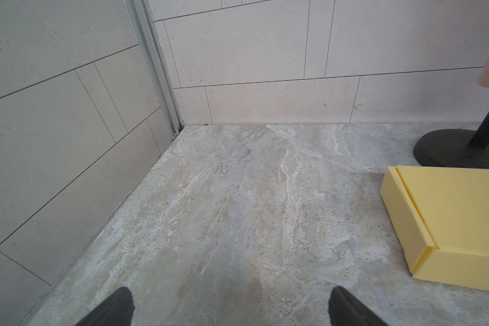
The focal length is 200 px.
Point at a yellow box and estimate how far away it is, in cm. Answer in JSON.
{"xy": [461, 214], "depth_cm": 18.2}
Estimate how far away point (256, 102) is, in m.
0.461
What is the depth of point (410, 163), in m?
0.299
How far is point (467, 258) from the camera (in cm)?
16.1
